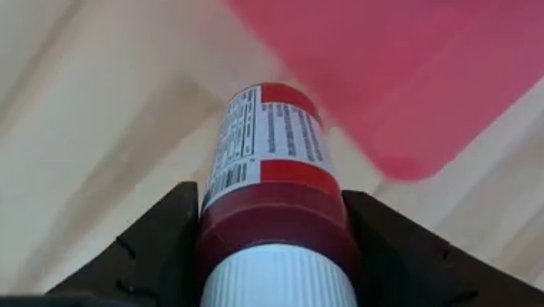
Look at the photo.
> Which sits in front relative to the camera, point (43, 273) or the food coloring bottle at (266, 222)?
the food coloring bottle at (266, 222)
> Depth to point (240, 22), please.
roughly 9.9 in
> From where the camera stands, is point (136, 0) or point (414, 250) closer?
point (414, 250)
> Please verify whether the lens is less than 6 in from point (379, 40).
no
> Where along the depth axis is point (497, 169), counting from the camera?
roughly 12.2 in
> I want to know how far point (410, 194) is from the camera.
roughly 11.8 in
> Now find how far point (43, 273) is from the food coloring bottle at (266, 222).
roughly 9.2 in
